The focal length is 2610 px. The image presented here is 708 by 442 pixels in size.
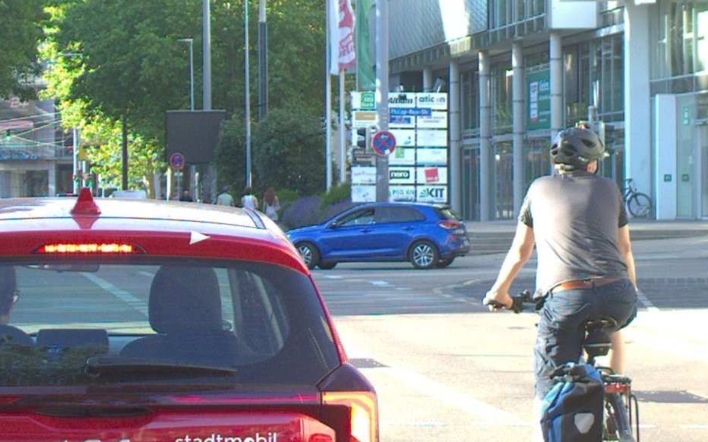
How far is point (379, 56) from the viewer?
7612 centimetres

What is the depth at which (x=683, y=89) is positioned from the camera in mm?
77498

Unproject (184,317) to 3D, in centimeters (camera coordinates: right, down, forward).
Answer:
(-42, 24, 650)

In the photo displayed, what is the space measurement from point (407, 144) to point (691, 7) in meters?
16.9

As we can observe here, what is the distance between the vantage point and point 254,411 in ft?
21.0

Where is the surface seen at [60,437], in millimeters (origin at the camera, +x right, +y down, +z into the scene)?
(-709, 518, 6289)

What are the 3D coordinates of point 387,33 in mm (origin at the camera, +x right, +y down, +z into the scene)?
(958, -5399, 75701)

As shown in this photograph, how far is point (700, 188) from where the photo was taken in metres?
74.8

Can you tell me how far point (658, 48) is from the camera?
77.3m

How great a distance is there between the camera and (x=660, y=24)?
77.3 metres

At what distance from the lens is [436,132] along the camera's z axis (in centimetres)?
7034

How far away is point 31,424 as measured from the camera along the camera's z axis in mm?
6292

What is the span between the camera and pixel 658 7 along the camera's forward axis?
7729 cm
